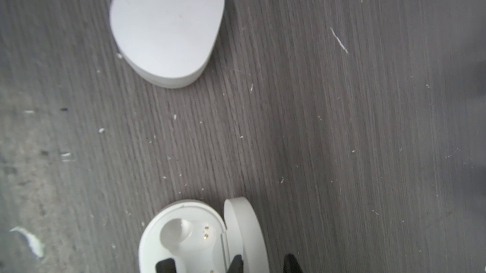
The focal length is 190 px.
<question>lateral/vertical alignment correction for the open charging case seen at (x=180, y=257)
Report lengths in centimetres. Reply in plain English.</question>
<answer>4.0 cm left and 0.3 cm up should do it.</answer>
